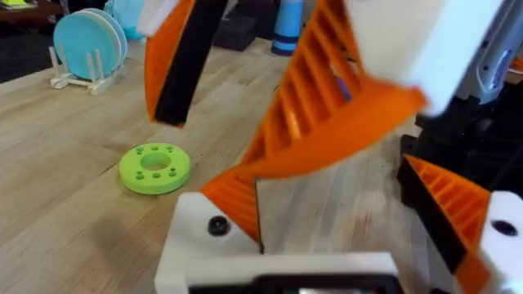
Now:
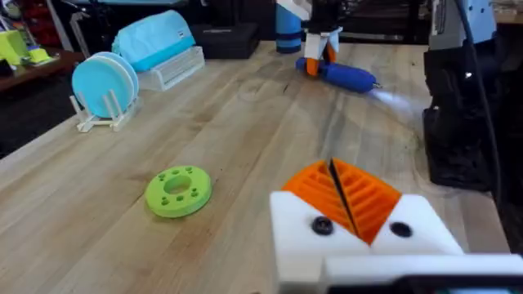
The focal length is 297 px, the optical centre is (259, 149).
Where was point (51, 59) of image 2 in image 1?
[26, 5]
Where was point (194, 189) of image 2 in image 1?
[173, 169]
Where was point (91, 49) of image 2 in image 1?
[72, 6]
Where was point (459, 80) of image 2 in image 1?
moved
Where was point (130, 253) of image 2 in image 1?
[93, 223]
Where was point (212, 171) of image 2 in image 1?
[192, 154]
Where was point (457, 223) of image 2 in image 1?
[420, 244]
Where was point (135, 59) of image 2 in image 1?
[127, 24]
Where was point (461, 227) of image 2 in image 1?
[424, 248]
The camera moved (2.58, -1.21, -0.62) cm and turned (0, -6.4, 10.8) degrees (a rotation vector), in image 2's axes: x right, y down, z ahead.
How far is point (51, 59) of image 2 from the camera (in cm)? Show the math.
In image 1: (26, 5)
Lens distortion: small
Without the rotation = (26, 5) rotated by (0, 6.4, -10.8) degrees = (55, 56)
Parallax in x = 55 - 51 = 4 px, too small to triangulate
Depth by eye ≈ 137.7 cm
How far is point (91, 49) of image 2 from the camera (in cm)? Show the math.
In image 1: (72, 6)
Lens distortion: small
Without the rotation = (72, 6) rotated by (0, 6.4, -10.8) degrees = (94, 47)
Parallax in x = 94 - 91 = 3 px, too small to triangulate
Depth by eye ≈ 242.0 cm
